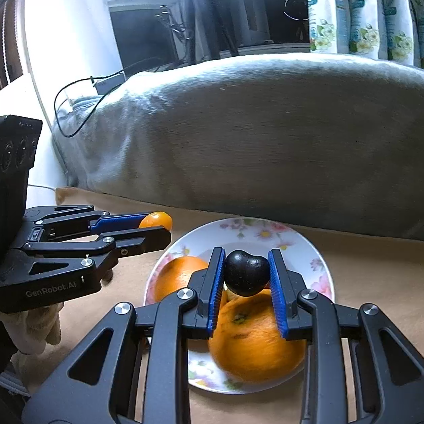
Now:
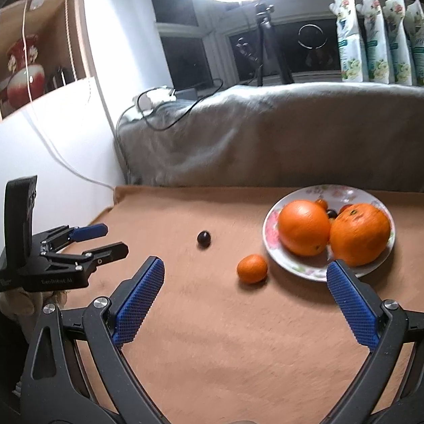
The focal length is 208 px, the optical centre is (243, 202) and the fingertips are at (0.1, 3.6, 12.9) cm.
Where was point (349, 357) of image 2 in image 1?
out of view
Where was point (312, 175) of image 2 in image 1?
[237, 201]
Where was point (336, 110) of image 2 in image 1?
[263, 103]
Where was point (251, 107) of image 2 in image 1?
[141, 105]
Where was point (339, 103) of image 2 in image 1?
[269, 89]
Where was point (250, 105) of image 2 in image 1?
[140, 103]
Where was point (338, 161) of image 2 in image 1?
[271, 184]
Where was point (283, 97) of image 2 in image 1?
[178, 88]
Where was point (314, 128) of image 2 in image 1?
[228, 133]
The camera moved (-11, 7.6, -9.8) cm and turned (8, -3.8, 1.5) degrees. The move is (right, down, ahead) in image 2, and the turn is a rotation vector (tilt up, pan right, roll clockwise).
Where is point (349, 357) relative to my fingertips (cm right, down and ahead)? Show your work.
In image 1: out of view, so can't triangulate
Depth ≈ 13.3 cm
Right of the camera ≈ 9.8 cm
Down from the camera ≈ 14.4 cm
From the fingertips = (right, down, depth) − fingertips = (9.8, 14.4, 13.3) − (0.1, 3.6, 12.9) = (9.7, 10.8, 0.4) cm
Between the fingers? no
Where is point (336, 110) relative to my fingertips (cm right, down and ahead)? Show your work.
In image 1: (263, 103)
Lens distortion: too large to triangulate
Depth ≈ 25.9 cm
Right of the camera ≈ 13.3 cm
Down from the camera ≈ -13.3 cm
From the fingertips = (right, down, depth) − fingertips = (13.3, -13.3, 25.9) − (0.1, 3.6, 12.9) = (13.2, -16.9, 13.0) cm
Between the fingers? no
